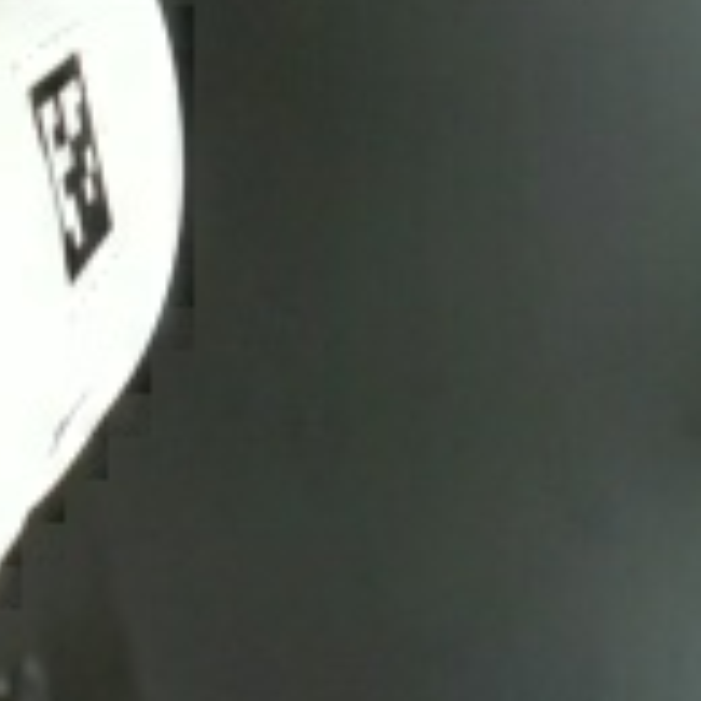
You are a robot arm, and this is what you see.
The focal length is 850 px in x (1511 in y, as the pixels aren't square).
Compared with pixel (62, 8), is pixel (541, 369) farther from the camera? Yes or no? Answer: yes
Pixel (471, 29) is how far from the camera? Tell me briefly. Answer: Approximately 20.2 cm.
Is the gap between the camera and pixel (633, 218) smaller than 11 cm? Yes or no? Answer: no
What's the z-distance of pixel (358, 353) from the camera? Tell me briefly. Answer: Looks like 21.6 cm.
How much distance separates the camera from pixel (94, 482)? Tell me briefly. Answer: Roughly 22.1 cm from the viewpoint.
What's the camera depth reading for pixel (622, 110)? Answer in a sentence. Answer: The depth is 20.6 cm.
